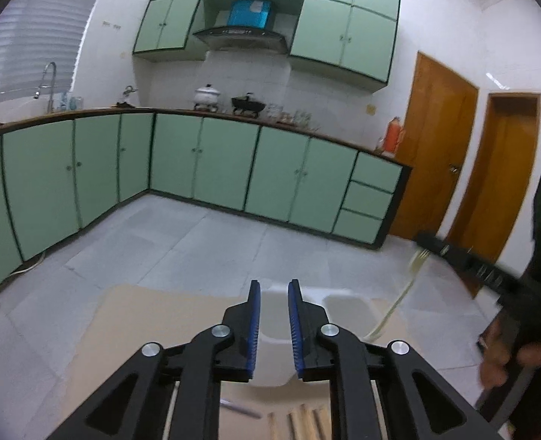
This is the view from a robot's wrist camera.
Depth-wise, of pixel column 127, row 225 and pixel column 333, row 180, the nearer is pixel column 127, row 225.
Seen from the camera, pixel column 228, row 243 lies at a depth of 1.49 m.
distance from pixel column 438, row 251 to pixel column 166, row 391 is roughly 0.21 m
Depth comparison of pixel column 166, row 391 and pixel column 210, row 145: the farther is pixel column 210, row 145.
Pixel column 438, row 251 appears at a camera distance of 0.16 m.
